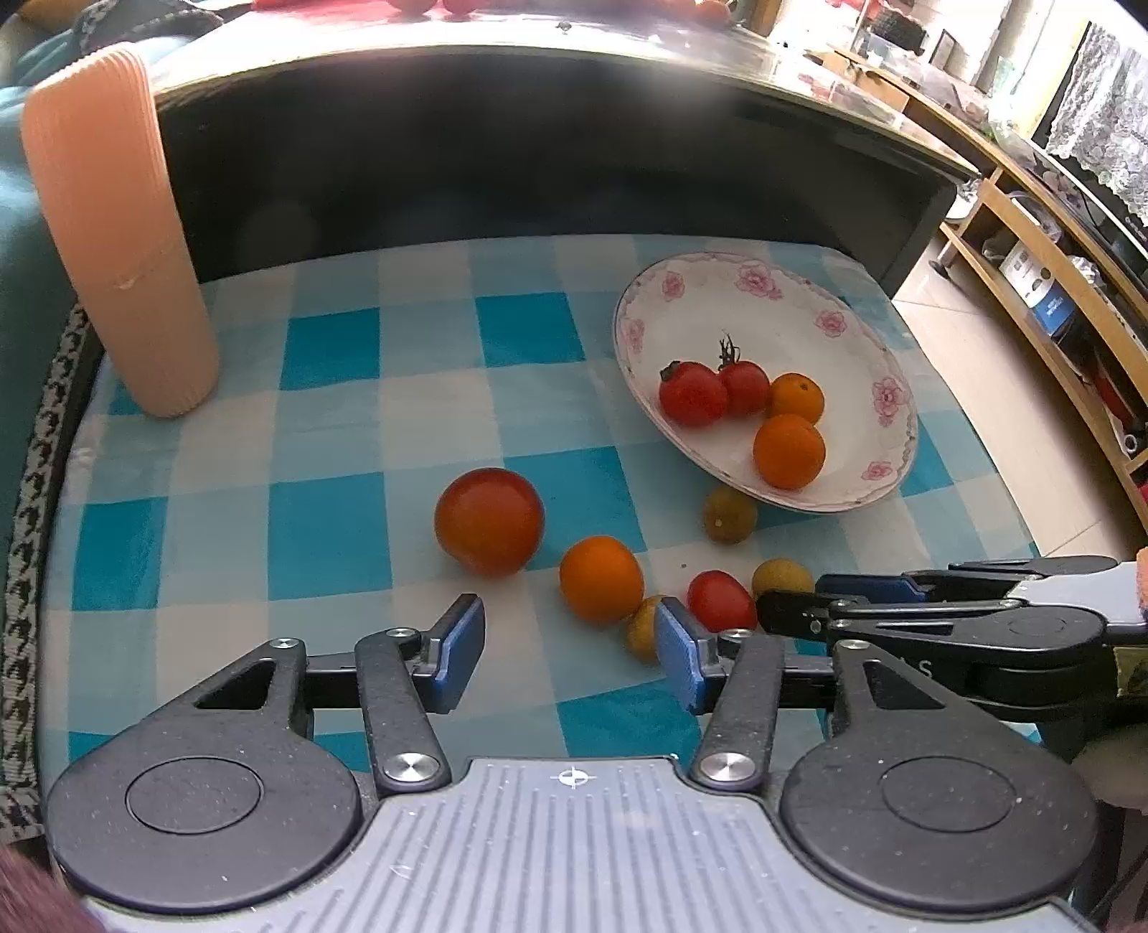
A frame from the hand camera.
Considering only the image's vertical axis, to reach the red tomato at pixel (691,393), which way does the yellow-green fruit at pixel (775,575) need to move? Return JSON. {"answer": "up"}
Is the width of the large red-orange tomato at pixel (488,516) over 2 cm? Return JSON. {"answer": true}
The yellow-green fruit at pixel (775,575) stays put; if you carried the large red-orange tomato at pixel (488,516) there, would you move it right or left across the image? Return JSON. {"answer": "right"}
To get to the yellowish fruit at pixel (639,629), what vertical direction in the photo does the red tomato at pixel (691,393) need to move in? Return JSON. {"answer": "down"}
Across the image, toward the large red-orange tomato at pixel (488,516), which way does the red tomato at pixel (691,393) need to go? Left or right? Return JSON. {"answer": "left"}
